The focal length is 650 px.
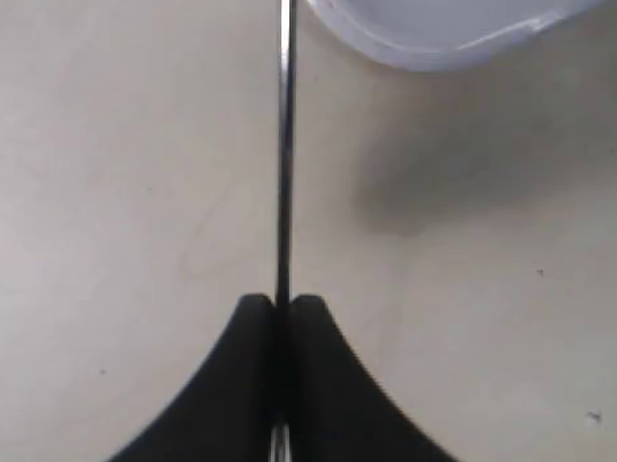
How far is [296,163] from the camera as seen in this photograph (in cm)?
15.2

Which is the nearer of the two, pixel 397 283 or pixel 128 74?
pixel 128 74

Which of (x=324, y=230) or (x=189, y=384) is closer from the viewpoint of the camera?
(x=189, y=384)

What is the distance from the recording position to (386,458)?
72 millimetres

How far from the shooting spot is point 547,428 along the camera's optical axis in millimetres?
185

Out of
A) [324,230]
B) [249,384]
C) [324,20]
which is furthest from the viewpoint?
[324,230]

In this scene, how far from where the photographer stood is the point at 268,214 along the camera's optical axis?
6.15 inches

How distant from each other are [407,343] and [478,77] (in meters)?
0.07

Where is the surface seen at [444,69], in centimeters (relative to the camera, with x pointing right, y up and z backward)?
(3.0, 3.6, -14.3)

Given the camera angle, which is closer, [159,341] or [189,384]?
[189,384]

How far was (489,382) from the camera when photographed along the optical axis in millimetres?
178

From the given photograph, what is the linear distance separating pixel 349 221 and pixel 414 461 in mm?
91

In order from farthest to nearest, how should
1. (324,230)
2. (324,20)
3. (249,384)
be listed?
(324,230), (324,20), (249,384)

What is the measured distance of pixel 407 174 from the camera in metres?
0.16

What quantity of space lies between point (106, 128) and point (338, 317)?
0.240ft

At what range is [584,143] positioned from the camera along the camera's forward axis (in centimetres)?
16.0

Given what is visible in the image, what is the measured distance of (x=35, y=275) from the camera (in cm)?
15.4

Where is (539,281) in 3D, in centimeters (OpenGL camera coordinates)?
(5.8, -1.2, -17.0)

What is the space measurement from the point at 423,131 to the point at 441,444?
0.279ft

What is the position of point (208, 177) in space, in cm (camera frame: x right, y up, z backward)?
(-2.4, 1.3, -15.2)

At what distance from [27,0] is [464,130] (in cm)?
10.3

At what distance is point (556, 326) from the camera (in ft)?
0.57

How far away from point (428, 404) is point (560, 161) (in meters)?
0.07
